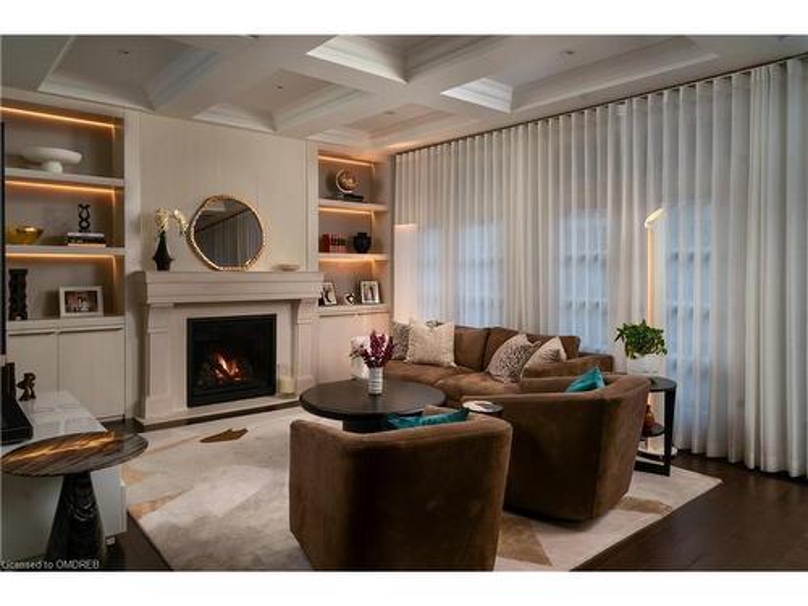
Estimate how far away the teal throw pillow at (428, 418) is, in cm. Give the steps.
Edges: (387, 424), (468, 414)
Physical size ≈ 33.8 cm
Apparent size = √((468 − 387)² + (424 − 414)²) = 82 px
Focal length ≈ 580 px
Distance from the camera = focal length × physical size ÷ apparent size = 580 × 33.8 ÷ 82 = 239.1 cm
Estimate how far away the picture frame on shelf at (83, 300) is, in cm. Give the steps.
Edges: (58, 302), (103, 302)
Physical size ≈ 37.3 cm
Apparent size = 103 − 58 = 45 px
Distance from the camera = focal length × physical size ÷ apparent size = 580 × 37.3 ÷ 45 = 480.8 cm
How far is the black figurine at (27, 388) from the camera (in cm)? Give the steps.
Edges: (26, 372), (26, 401)
Physical size ≈ 18.7 cm
Apparent size = 401 − 372 = 29 px
Distance from the camera = focal length × physical size ÷ apparent size = 580 × 18.7 ÷ 29 = 374.0 cm
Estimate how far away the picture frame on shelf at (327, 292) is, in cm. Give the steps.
Edges: (328, 281), (328, 306)
Physical size ≈ 27.6 cm
Apparent size = 306 − 281 = 25 px
Distance from the camera = focal length × physical size ÷ apparent size = 580 × 27.6 ÷ 25 = 640.3 cm
